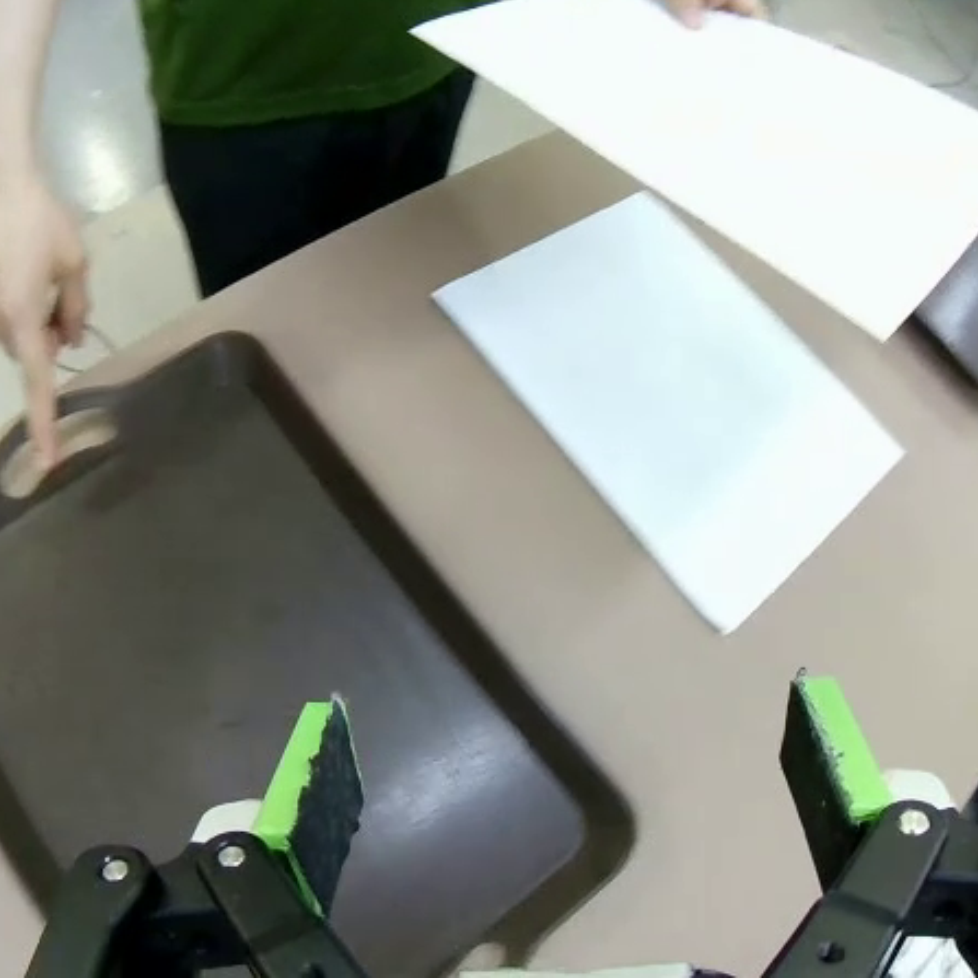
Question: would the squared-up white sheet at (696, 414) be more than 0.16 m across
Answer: yes

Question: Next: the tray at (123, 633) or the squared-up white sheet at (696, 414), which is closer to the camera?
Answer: Looks like the tray.

